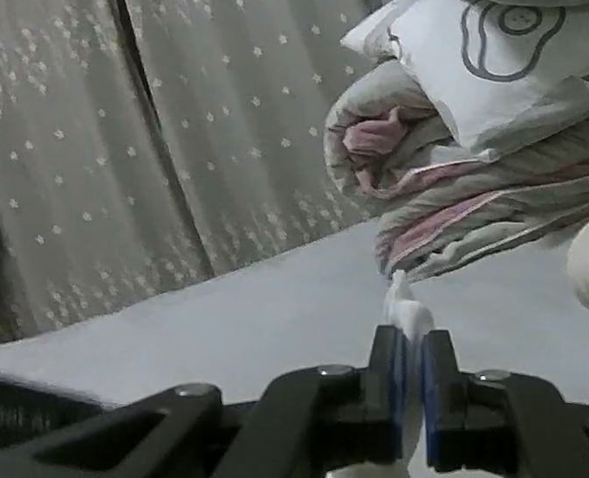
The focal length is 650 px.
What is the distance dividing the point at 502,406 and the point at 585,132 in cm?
70.2

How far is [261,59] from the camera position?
2.30 metres

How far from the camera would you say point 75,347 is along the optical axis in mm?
1202

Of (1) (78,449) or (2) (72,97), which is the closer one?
(1) (78,449)

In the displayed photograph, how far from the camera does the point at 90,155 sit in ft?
8.00

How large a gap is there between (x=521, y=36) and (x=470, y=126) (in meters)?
0.12

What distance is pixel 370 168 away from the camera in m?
0.85

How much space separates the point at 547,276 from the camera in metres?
0.59

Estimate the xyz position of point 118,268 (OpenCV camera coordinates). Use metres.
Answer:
(-0.693, 0.120, 2.488)

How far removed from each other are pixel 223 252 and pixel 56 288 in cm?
73.7

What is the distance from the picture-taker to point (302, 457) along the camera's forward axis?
7.4 cm

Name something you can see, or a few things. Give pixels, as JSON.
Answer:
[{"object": "white garment", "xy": [407, 305]}]

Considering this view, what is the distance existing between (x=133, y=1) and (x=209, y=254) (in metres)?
1.00

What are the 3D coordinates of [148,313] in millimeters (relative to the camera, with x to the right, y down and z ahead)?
(-296, 151, 1288)

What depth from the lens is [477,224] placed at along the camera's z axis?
77.8cm

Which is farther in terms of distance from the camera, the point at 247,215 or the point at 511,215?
the point at 247,215

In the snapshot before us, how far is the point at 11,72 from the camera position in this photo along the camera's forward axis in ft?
7.98

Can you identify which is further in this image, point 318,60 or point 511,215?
point 318,60
